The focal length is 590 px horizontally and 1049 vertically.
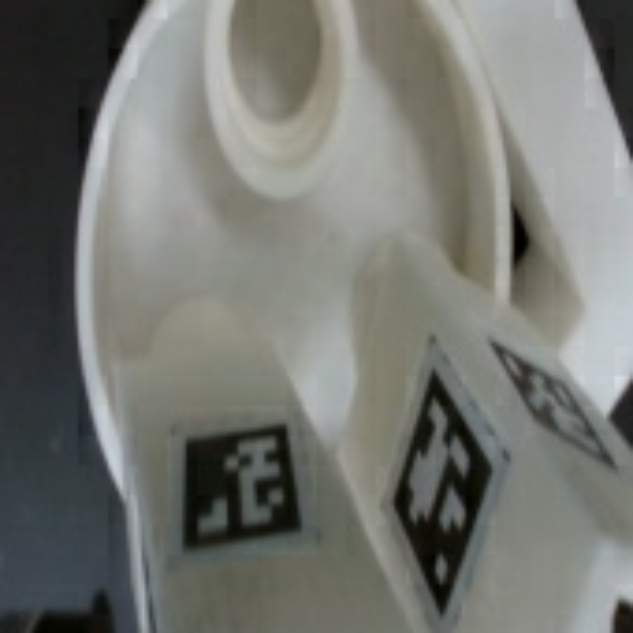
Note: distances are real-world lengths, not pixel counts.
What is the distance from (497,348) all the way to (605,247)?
4.8 centimetres

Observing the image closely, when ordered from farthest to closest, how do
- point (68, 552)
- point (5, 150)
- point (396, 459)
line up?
point (68, 552), point (5, 150), point (396, 459)

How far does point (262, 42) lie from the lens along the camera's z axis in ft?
0.47

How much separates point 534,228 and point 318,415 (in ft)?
0.22

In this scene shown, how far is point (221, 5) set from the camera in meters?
0.12

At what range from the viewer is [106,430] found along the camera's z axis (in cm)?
13.4

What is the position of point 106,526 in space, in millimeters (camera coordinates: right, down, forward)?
(-62, 35, 174)

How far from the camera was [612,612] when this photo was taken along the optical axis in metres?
0.09

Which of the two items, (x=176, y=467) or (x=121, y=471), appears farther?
(x=121, y=471)

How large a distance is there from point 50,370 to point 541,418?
0.13m

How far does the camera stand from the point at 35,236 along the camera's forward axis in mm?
152

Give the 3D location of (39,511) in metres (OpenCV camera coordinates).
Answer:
(-0.080, 0.032, 0.170)

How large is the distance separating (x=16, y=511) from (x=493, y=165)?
0.14 metres

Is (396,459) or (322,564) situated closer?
(322,564)

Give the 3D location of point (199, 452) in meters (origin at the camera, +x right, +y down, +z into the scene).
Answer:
(-0.022, 0.014, 0.110)

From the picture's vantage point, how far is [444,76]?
0.15 m

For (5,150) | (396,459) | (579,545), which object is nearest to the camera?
(579,545)

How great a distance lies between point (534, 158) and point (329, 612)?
3.29 inches

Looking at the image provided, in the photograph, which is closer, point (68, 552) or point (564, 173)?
point (564, 173)

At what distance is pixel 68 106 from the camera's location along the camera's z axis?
14.6 cm

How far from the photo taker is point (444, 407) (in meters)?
0.12

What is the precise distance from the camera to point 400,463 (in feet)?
0.41

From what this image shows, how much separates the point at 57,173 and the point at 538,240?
127mm
